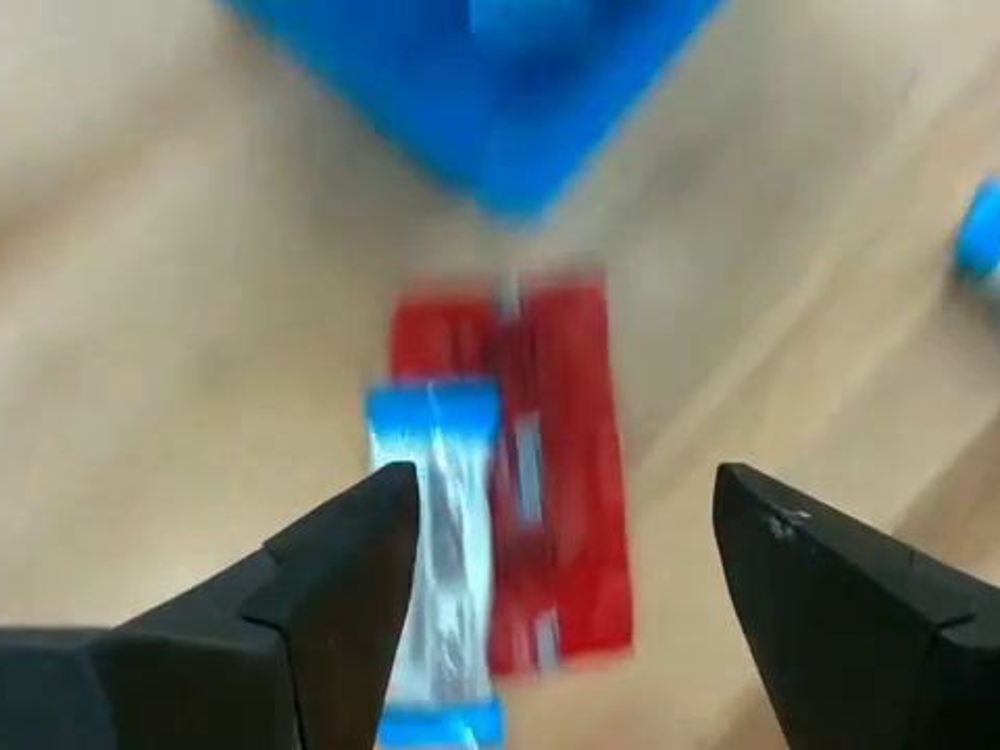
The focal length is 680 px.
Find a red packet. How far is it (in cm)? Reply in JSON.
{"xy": [523, 336], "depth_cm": 18.4}
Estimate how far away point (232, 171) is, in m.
0.169
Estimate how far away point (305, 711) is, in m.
0.062
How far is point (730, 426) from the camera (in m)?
0.201
